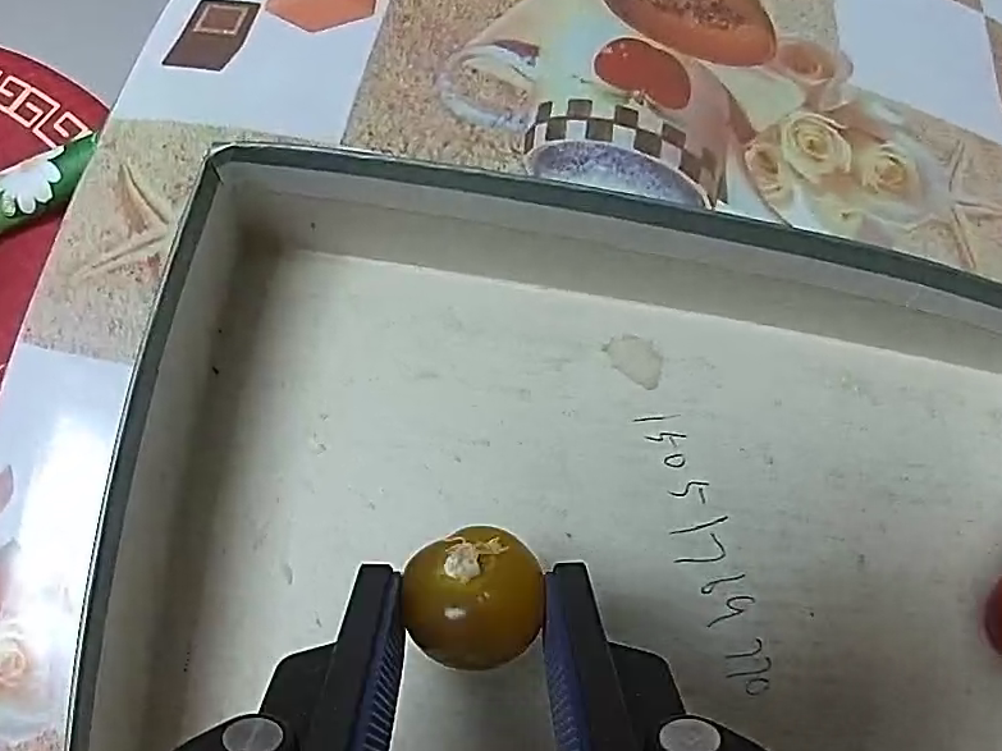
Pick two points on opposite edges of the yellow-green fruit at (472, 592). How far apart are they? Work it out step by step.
True span ≈ 2.3 cm
Edge pixels: (472, 527), (472, 671)
Apparent span = 671 − 527 = 144 px
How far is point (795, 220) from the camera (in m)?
0.187
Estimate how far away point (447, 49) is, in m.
0.192
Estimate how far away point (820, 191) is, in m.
0.190
